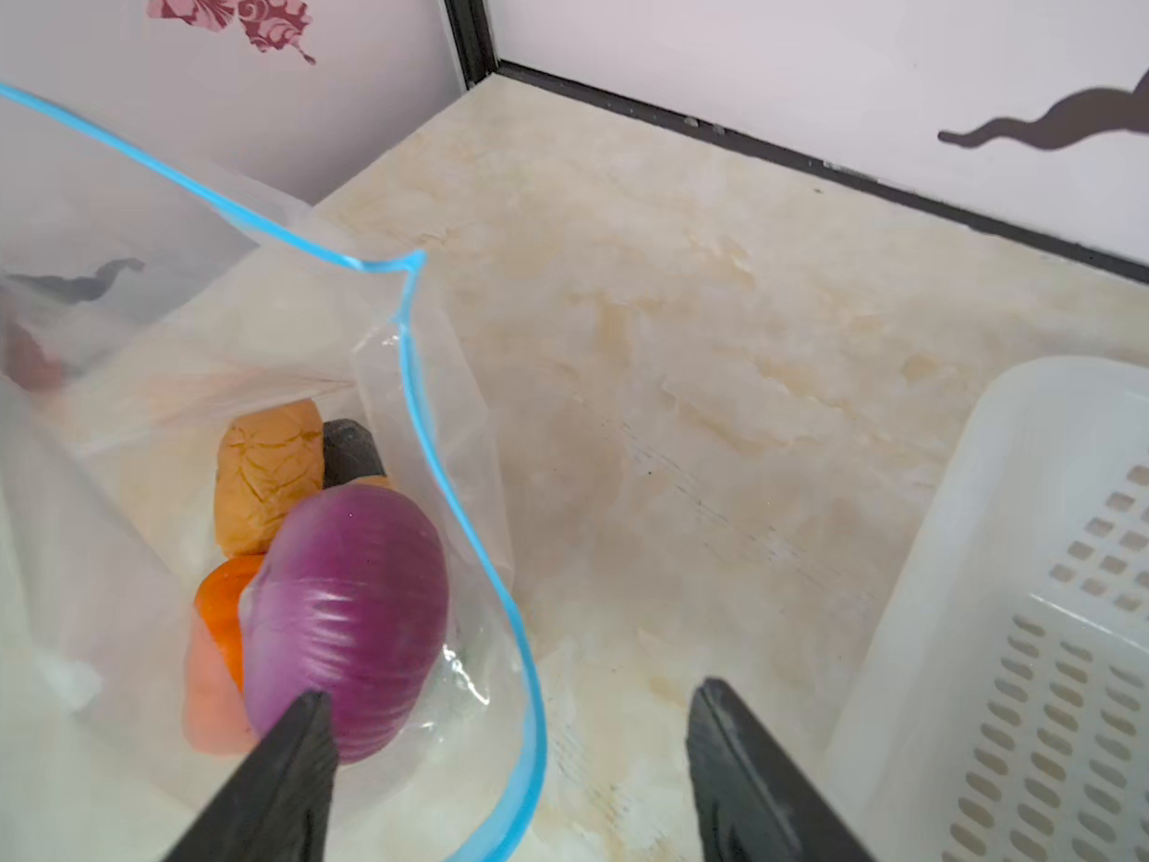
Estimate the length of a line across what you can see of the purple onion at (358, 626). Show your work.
Real span ≈ 5.4 cm
Endpoints: (256, 577), (433, 662)
Span in the image = √((433 − 256)² + (662 − 577)²) = 196 px
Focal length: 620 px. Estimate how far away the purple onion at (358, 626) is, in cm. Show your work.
Depth = focal length × real span ÷ span in the image = 620 × 5.4 ÷ 196 = 17.1 cm
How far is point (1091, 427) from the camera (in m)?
0.219
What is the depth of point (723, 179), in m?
0.477
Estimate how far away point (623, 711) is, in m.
0.277
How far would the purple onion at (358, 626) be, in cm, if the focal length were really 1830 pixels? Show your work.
Depth = focal length × real span ÷ span in the image = 1830 × 5.4 ÷ 196 = 50.4 cm
